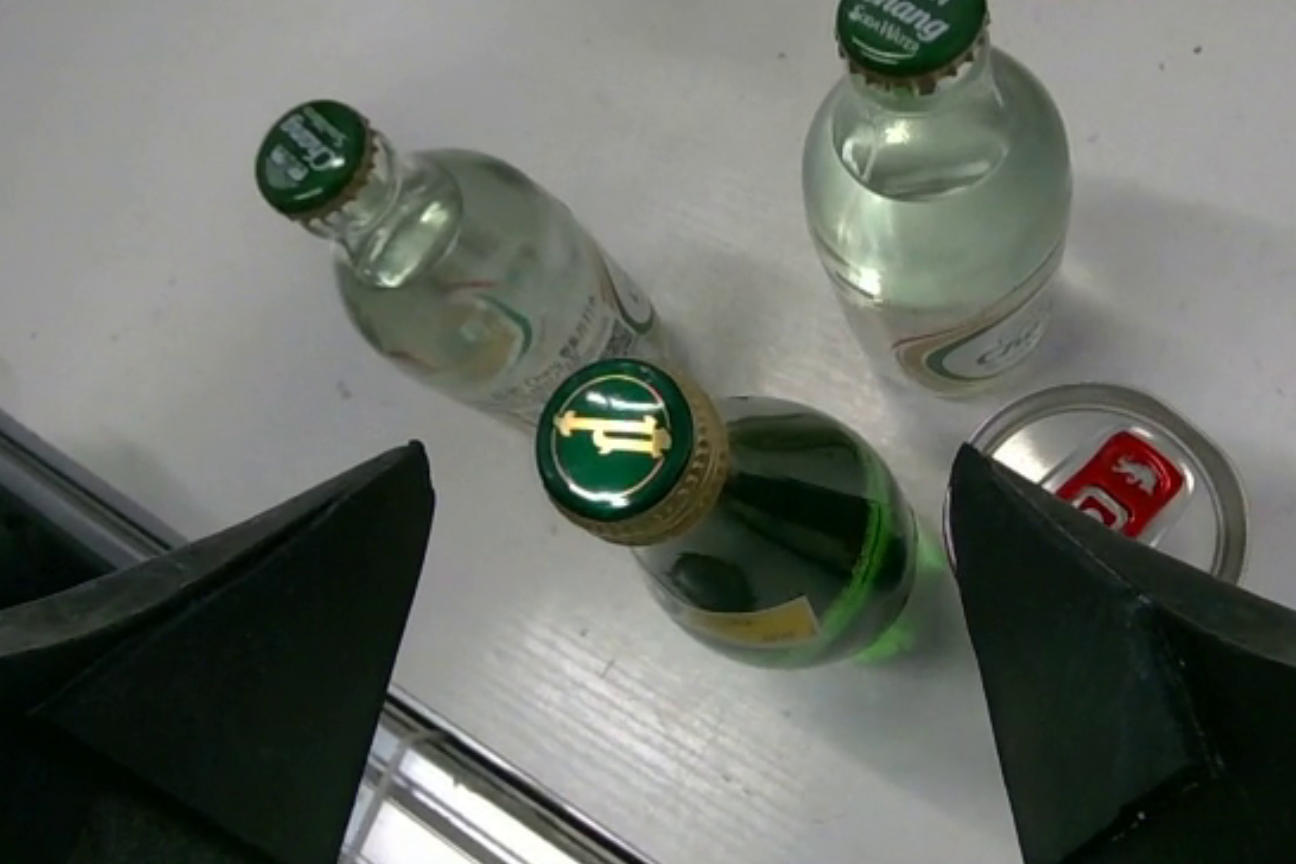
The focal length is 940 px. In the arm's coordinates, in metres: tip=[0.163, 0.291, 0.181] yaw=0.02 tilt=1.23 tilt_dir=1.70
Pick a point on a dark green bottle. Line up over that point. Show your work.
Dark green bottle: pixel (765, 521)
Going straight down, the gripper lands at: (686, 476)
Gap right in the picture ≈ 0.003 m
Gap up in the picture ≈ -0.001 m
Picture right, in the arm's axes = (cos(yaw), sin(yaw)) = (cos(0.02), sin(0.02)) = (1.000, 0.020)
Picture up, in the arm's axes = (-sin(yaw), cos(yaw)) = (-0.020, 1.000)
Move = gap right × picture right + gap up × picture up = 0.003 × (1.000, 0.020) + (-0.001) × (-0.020, 1.000) = (0.003, -0.001) m
Goal = tip + move = (0.163, 0.291) + (0.003, -0.001) = (0.166, 0.290) m
Length of the move = √(0.003² + (-0.001)²) = 0.003 m
Lined up already (within 0.02 m)? 0.003 < 0.02, so yes
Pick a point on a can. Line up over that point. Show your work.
Can: pixel (1104, 447)
Going straight down, the gripper lands at: (686, 476)
Gap right in the picture ≈ 0.065 m
Gap up in the picture ≈ 0.010 m
Picture right, in the arm's axes = (cos(yaw), sin(yaw)) = (cos(0.02), sin(0.02)) = (1.000, 0.020)
Picture up, in the arm's axes = (-sin(yaw), cos(yaw)) = (-0.020, 1.000)
Move = gap right × picture right + gap up × picture up = 0.065 × (1.000, 0.020) + 0.010 × (-0.020, 1.000) = (0.065, 0.011) m
Goal = tip + move = (0.163, 0.291) + (0.065, 0.011) = (0.228, 0.302) m
Length of the move = √(0.065² + 0.011²) = 0.066 m
Lined up already (within 0.02 m)? 0.066 ≥ 0.02, so no
